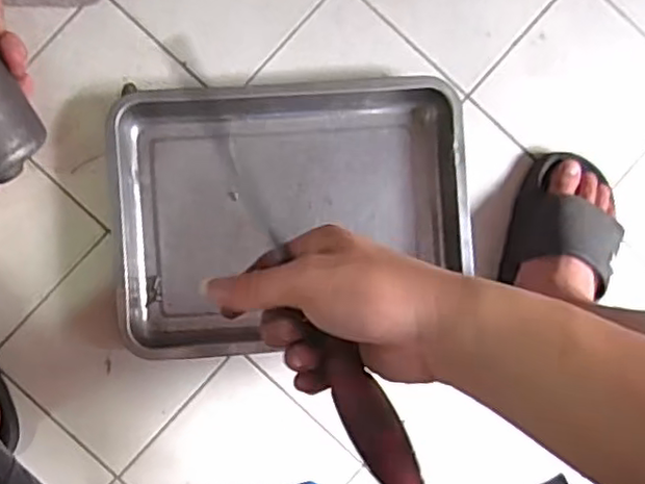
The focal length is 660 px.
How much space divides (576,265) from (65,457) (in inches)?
23.13

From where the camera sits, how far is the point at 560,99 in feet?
2.783

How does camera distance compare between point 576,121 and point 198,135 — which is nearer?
point 198,135

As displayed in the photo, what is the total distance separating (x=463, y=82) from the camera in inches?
32.34

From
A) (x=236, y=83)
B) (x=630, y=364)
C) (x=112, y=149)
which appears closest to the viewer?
(x=630, y=364)

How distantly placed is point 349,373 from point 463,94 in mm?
518

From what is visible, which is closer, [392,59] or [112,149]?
[112,149]

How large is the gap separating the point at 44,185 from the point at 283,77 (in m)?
0.301

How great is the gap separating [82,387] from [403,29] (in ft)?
1.825

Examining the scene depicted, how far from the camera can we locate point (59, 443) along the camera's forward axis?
701mm

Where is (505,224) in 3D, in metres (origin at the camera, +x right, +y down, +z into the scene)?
(0.203, -0.018, 0.810)

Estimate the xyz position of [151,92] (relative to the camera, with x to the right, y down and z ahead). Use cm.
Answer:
(-19.5, -16.6, 73.2)

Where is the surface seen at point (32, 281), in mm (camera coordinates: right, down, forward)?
(-332, 45, 716)

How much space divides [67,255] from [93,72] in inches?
8.42

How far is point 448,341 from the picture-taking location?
31.6 centimetres

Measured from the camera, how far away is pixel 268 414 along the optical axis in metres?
0.747

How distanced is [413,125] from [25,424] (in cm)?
55.6

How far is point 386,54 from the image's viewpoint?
813 mm

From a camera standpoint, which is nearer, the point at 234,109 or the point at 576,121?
the point at 234,109

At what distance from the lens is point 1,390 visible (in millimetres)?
691

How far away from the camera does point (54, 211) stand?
2.356 feet

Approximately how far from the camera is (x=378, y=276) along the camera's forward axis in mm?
316

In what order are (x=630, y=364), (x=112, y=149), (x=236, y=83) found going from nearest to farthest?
(x=630, y=364), (x=112, y=149), (x=236, y=83)
